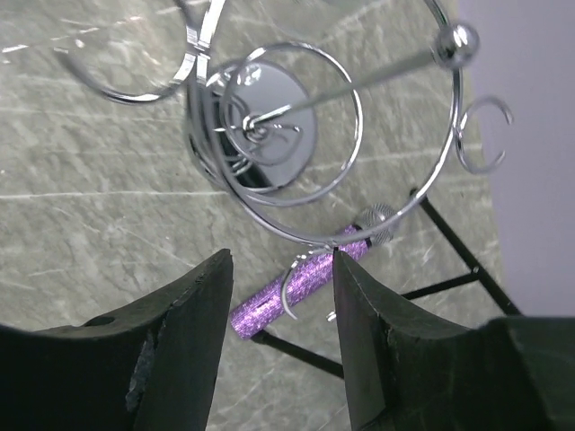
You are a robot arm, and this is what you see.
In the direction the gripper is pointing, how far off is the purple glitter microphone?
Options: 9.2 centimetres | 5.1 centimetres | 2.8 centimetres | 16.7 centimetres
9.2 centimetres
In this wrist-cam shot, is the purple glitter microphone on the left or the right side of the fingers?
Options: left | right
left
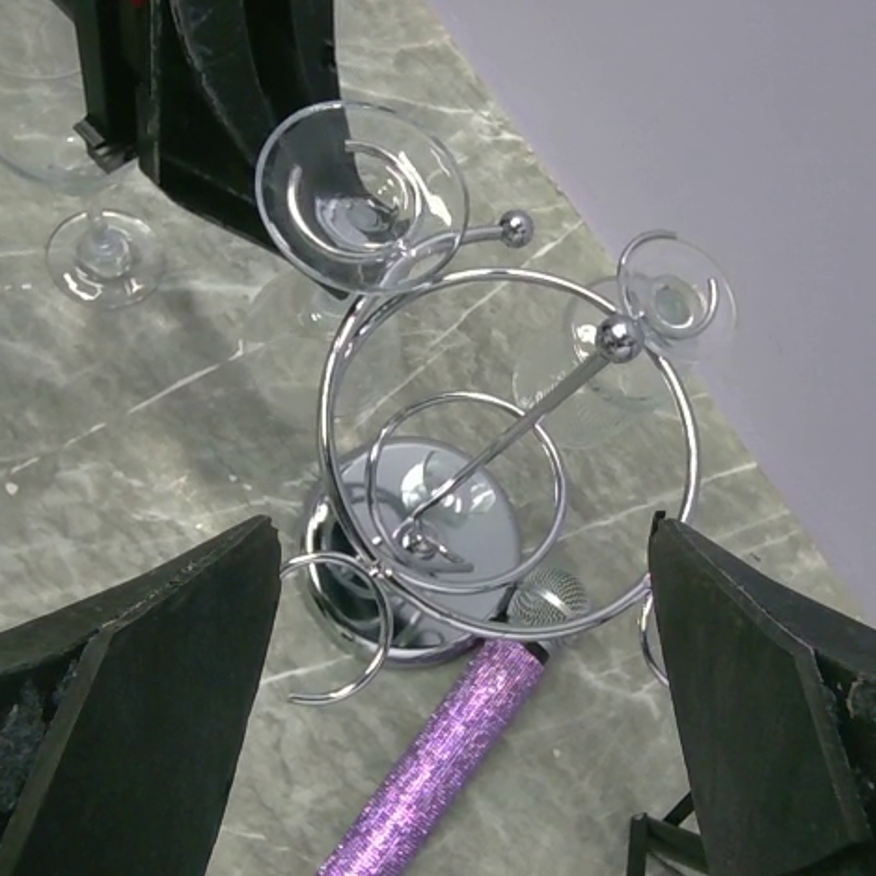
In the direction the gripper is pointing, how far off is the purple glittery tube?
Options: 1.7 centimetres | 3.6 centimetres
1.7 centimetres
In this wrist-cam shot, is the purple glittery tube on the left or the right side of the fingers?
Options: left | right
left
